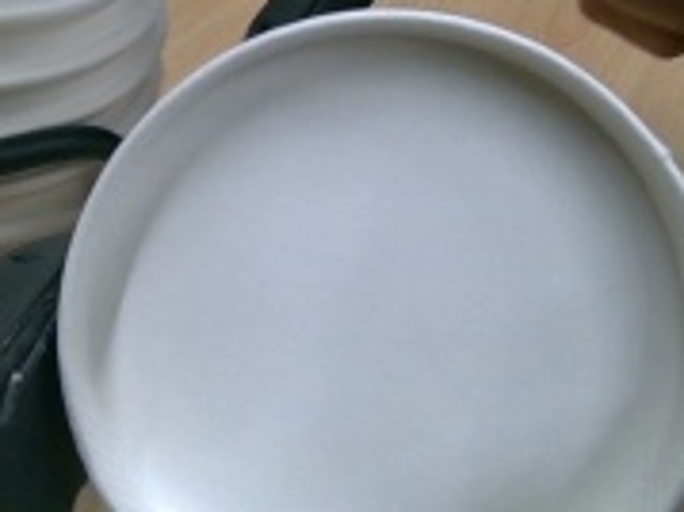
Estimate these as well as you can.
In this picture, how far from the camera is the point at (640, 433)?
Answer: 7.5 centimeters.
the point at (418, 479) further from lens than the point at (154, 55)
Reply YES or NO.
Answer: NO.
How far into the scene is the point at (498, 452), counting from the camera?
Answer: 7.6 centimeters.
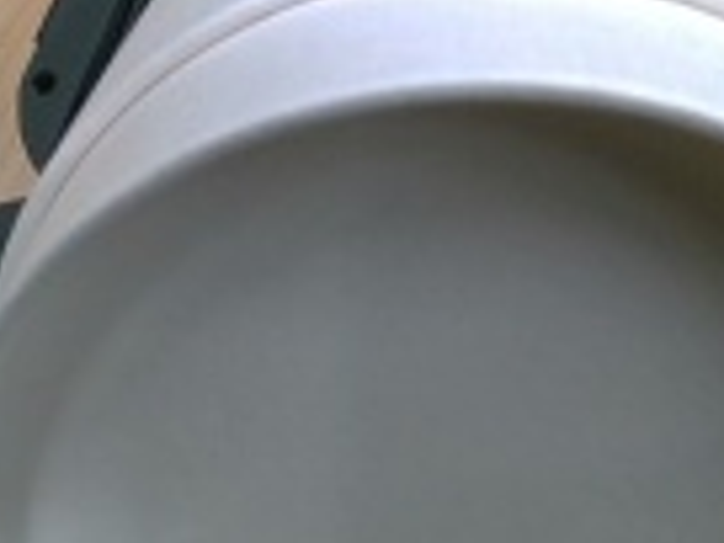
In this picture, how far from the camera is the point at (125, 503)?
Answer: 7.3 centimeters.
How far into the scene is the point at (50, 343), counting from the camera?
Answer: 6.7 centimeters.
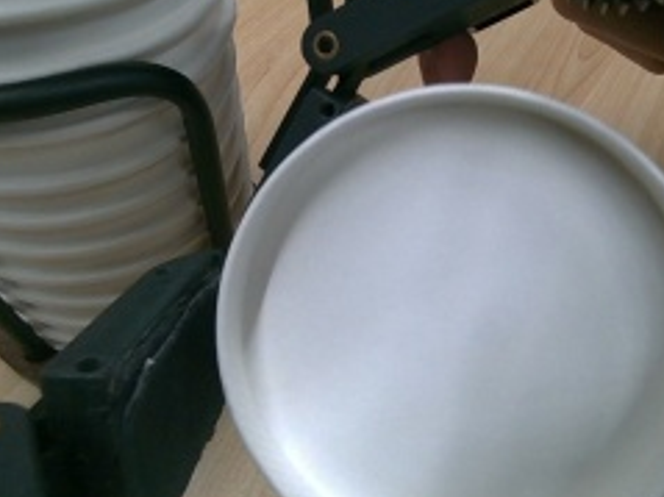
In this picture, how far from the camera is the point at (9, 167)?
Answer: 12.6 centimeters.
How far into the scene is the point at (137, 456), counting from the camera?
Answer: 7.3 centimeters.
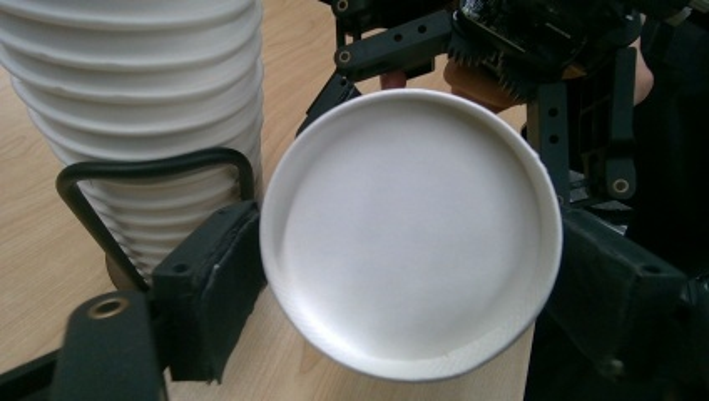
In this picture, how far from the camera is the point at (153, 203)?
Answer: 14.9 centimeters.
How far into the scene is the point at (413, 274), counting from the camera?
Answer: 7.9 centimeters.
